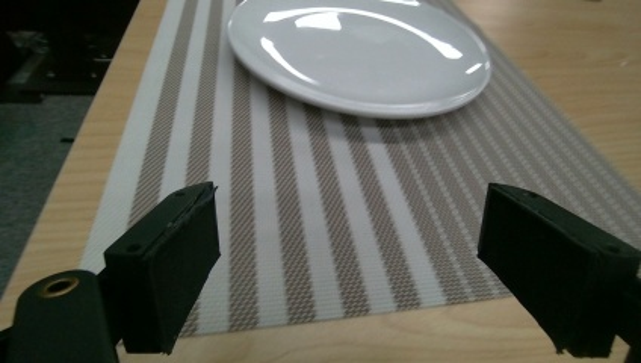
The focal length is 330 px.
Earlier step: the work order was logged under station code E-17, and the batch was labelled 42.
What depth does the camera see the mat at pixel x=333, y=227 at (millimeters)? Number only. 158
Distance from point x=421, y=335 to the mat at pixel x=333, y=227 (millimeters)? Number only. 59
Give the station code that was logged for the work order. The work order was logged under station code E-17.
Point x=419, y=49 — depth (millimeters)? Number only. 278
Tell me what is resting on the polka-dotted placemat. The placemat is striped rather than polka-dotted, and a white plate is resting on it.
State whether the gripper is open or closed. Open
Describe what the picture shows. A shiny white plate sits on a grey and white striped placemat on a light wooden table, with the two black fingers of a gripper in the foreground.
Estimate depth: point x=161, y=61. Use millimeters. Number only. 230
